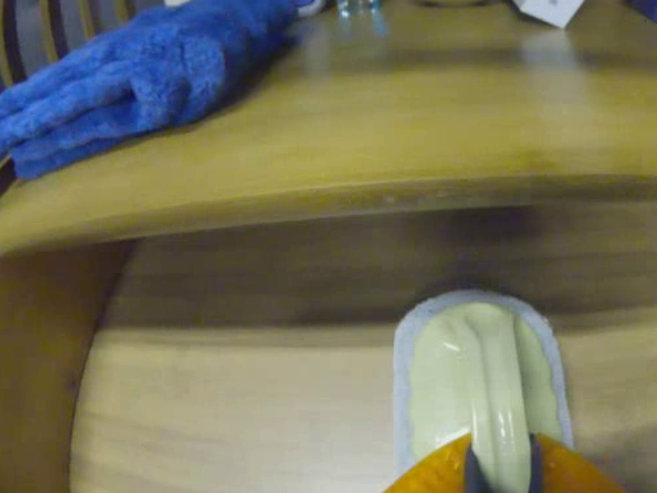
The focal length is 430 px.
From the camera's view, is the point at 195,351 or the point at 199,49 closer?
the point at 199,49

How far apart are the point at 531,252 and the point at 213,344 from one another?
18.7cm

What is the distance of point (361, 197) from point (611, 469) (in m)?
0.160

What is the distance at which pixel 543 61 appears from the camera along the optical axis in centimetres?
17.7

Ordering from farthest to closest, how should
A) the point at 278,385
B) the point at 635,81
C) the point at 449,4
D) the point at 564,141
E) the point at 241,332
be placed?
the point at 449,4, the point at 241,332, the point at 278,385, the point at 635,81, the point at 564,141

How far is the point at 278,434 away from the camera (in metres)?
0.189

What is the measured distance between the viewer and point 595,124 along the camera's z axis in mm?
128

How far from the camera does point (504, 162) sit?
0.121 m

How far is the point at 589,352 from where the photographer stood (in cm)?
16.7

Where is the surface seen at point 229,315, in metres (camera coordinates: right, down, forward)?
(-0.060, 0.043, 0.244)

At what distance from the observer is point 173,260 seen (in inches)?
11.48

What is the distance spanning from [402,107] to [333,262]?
0.377ft

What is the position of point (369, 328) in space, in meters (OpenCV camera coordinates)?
(0.019, 0.047, 0.212)

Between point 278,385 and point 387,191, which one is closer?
point 387,191

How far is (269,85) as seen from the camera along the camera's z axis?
0.214 m

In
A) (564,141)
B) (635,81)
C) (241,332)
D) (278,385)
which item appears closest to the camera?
(564,141)

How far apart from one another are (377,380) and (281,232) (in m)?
0.127

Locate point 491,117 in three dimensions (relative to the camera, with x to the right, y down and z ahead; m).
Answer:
(0.055, -0.055, 0.142)

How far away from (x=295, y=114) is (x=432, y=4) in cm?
21.6

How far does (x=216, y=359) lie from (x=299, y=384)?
54 millimetres

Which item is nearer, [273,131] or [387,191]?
[387,191]

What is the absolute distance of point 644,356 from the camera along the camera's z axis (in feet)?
0.510

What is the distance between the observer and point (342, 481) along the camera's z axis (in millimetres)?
165
